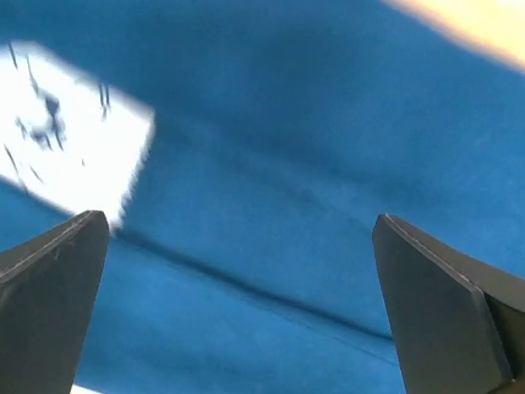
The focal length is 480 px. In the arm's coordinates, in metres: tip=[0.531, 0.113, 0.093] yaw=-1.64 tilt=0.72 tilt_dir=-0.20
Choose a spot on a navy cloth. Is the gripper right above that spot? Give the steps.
Navy cloth: at (315, 111)
Where the gripper would land: (220, 179)
Offset right in the image ≈ 0.042 m
Offset up in the image ≈ 0.031 m
Image right, in the arm's axes = (cos(yaw), sin(yaw)) = (cos(-1.64), sin(-1.64)) = (-0.069, -0.998)
Image up, in the arm's axes = (-sin(yaw), cos(yaw)) = (0.998, -0.069)
Move = offset right × image right + offset up × image up = 0.042 × (-0.069, -0.998) + 0.031 × (0.998, -0.069) = (0.028, -0.044) m
New position = tip + move = (0.531, 0.113) + (0.028, -0.044) = (0.559, 0.069) m
Length of the move = √(0.028² + (-0.044)²) = 0.052 m
Lined up (within 0.02 m)? 0.052 ≥ 0.02, so no
